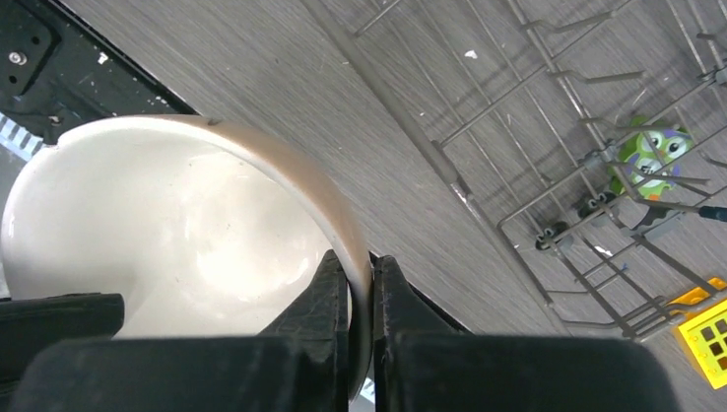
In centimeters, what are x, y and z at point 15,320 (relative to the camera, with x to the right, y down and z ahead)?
(-10.3, 3.4, 12.6)

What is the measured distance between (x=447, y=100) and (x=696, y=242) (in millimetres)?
288

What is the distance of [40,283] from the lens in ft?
0.47

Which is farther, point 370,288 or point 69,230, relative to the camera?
point 69,230

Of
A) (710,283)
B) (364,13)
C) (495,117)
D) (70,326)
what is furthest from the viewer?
(710,283)

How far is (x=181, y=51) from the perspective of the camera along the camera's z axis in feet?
1.18

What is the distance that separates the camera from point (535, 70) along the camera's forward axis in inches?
14.00

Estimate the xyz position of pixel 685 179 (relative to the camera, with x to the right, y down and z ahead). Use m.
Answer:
(0.286, -0.023, 0.368)

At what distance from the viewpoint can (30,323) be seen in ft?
0.43

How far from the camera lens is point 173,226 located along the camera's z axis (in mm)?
171

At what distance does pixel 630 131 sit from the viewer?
0.37 m

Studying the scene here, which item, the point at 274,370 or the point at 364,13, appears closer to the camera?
the point at 274,370

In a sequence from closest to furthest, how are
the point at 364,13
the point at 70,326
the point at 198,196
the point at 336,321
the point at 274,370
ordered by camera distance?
the point at 274,370 < the point at 336,321 < the point at 70,326 < the point at 198,196 < the point at 364,13

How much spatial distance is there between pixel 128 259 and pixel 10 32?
313 mm

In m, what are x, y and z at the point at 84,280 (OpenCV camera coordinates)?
(-0.100, 0.027, 0.153)

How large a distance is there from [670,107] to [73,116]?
0.52 m

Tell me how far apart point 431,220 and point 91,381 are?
1.254 feet

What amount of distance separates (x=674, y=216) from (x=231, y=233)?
1.049ft

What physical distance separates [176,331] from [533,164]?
326mm

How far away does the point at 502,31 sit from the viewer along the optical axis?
34.9 centimetres

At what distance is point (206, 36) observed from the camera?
35.6cm

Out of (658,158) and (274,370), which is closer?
(274,370)

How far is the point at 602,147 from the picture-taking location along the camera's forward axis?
377mm
